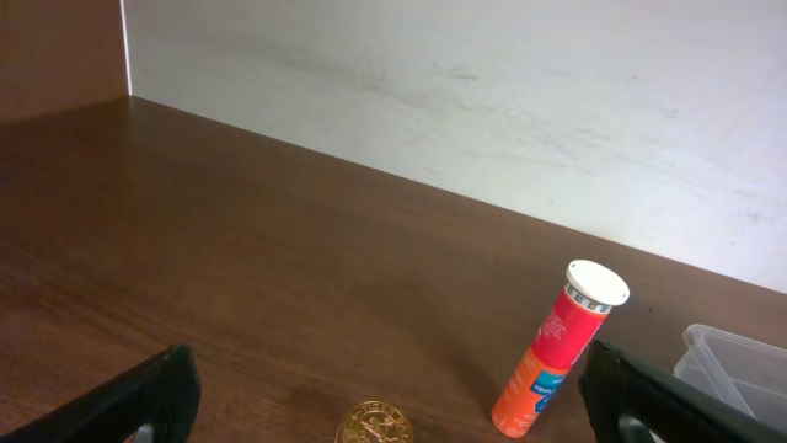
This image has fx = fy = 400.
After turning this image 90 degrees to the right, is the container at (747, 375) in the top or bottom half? bottom
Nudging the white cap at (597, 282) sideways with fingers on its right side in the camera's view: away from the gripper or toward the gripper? toward the gripper
